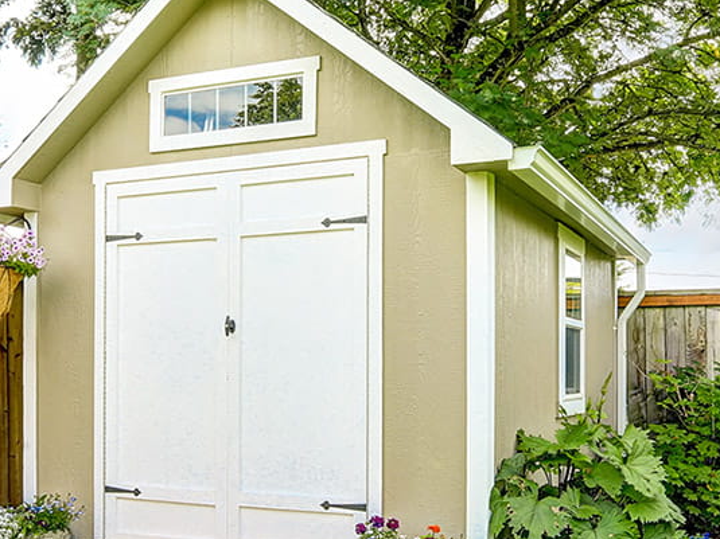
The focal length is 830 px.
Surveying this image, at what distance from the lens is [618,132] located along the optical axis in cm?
1004

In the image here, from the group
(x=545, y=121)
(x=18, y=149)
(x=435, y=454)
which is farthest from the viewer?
(x=545, y=121)

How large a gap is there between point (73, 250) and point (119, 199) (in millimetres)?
441

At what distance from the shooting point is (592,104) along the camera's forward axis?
10279mm

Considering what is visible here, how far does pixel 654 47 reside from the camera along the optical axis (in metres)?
9.90

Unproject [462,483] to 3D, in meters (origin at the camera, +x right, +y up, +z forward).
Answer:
(0.52, -1.12, 4.25)

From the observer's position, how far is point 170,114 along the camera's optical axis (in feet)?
16.8

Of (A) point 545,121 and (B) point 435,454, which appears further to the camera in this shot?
(A) point 545,121

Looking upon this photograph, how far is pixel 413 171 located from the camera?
15.0 ft

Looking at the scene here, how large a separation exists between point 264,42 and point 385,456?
2462 mm

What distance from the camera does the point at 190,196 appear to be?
4996 mm

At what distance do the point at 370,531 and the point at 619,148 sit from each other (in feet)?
22.7

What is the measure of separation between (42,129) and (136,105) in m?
0.59

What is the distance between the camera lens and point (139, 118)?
204 inches

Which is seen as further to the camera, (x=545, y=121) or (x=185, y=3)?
(x=545, y=121)

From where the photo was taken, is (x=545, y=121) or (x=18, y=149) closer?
(x=18, y=149)

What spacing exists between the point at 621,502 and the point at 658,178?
7870 mm

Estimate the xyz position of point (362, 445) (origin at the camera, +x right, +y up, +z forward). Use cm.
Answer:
(1, -97, 446)

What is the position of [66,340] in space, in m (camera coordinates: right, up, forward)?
(-1.85, -0.46, 5.12)

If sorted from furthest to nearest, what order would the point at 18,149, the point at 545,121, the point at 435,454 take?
the point at 545,121
the point at 18,149
the point at 435,454

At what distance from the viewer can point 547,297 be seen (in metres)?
5.77

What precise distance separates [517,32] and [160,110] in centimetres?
511

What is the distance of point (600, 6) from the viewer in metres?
8.98
